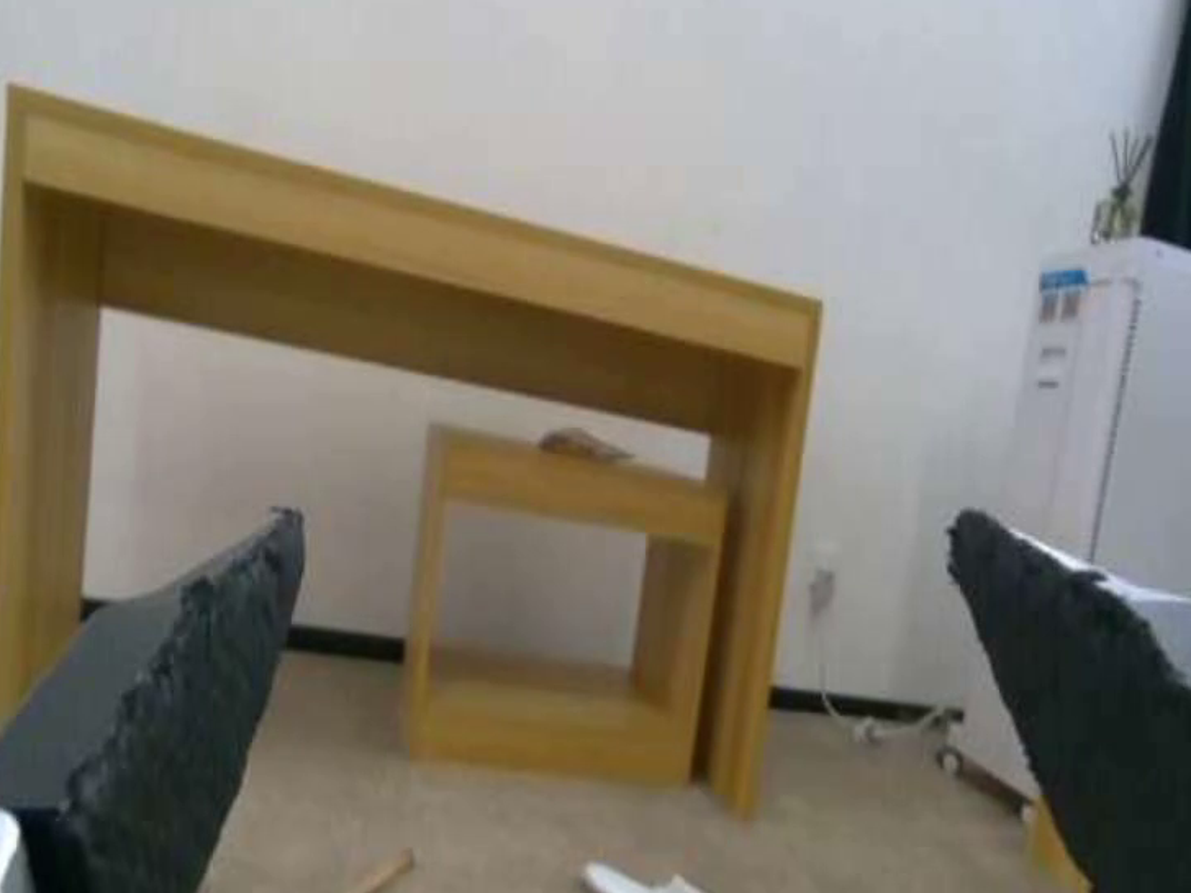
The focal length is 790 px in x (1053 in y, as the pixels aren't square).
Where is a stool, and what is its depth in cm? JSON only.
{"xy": [477, 707], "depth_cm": 154.6}
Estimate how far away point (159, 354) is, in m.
1.797
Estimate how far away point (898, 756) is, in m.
2.070
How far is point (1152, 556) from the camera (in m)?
1.742
